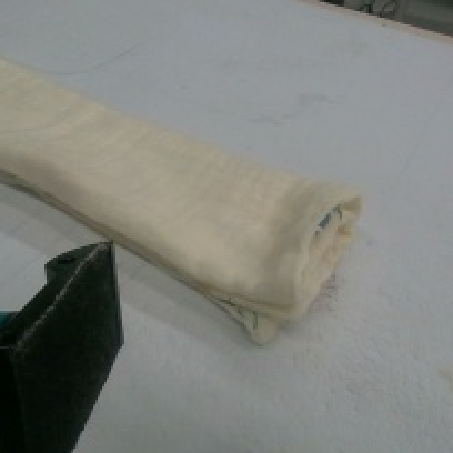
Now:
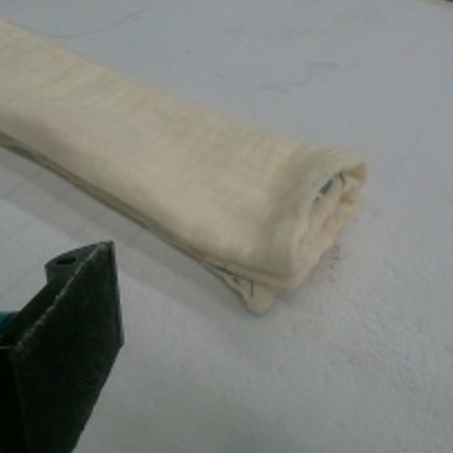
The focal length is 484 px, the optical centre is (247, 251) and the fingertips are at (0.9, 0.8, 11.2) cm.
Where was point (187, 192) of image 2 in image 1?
[192, 227]
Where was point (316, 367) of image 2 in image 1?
[318, 395]
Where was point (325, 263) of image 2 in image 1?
[323, 292]
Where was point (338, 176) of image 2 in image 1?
[336, 210]
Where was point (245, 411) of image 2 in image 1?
[250, 441]
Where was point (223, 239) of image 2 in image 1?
[228, 273]
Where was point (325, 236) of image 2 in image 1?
[324, 267]
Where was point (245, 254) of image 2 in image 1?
[250, 287]
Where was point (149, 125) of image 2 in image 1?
[152, 162]
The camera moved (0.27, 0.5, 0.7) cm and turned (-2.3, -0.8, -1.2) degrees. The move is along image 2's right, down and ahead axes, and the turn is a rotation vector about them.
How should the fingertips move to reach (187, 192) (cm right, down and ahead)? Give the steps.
Same point in image 1: (192, 227)
Lens distortion: small, but there's too little parallax to triangulate reliably
Depth ≈ 18.6 cm
Right of the camera = (x - centre x) × depth / focal length = (187 - 247) × 18.6 / 484 = -2.3 cm
Down from the camera = (y - centre y) × depth / focal length = (192 - 251) × 18.6 / 484 = -2.3 cm
From the fingertips = (right, down, depth) - fingertips = (-2.3, -2.3, 18.6) - (0.9, 0.8, 11.2) = (-3.2, -3.1, 7.4) cm
Would the fingertips close on that exact spot? no
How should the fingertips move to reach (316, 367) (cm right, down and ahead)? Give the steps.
Same point in image 1: (318, 395)
Lens distortion: small
With the camera's turn undone = (318, 395) rotated by (2.3, 0.8, 1.2) degrees = (321, 376)
Disparity in y = 376 - 367 = 9 px, too small to triangulate
Depth ≈ 15.9 cm
Right of the camera = (x - centre x) × depth / focal length = (316 - 247) × 15.9 / 484 = 2.3 cm
Down from the camera = (y - centre y) × depth / focal length = (367 - 251) × 15.9 / 484 = 3.8 cm
From the fingertips = (right, down, depth) - fingertips = (2.3, 3.8, 15.9) - (0.9, 0.8, 11.2) = (1.4, 3.0, 4.7) cm
Would the fingertips close on that exact spot? no
